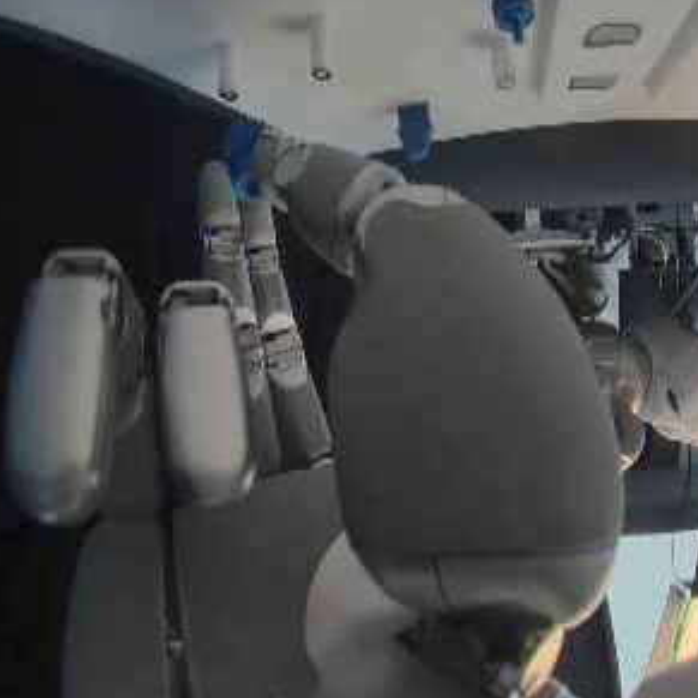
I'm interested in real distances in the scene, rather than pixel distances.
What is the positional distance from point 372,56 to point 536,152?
7.54 inches

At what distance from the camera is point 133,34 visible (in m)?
0.081

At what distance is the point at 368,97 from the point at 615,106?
5.93 inches

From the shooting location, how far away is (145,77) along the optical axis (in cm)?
10.8

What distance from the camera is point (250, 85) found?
0.434 ft

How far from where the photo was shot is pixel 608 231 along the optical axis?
1105mm

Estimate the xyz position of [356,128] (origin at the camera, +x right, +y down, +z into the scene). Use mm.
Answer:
(6, -117, 195)

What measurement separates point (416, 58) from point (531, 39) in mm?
53

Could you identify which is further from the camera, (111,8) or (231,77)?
(231,77)

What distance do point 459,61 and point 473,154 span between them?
144 millimetres

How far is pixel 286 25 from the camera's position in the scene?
0.311 feet

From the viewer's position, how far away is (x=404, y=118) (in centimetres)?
16.3

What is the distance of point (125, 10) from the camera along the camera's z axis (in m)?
0.069

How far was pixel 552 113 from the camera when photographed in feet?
0.510

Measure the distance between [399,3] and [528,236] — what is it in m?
1.546

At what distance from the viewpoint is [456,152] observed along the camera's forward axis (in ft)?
0.809

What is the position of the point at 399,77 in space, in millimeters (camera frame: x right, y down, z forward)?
(27, -107, 137)

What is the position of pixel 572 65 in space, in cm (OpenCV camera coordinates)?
(10.1, -9.4, 10.0)

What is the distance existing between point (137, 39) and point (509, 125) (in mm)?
223
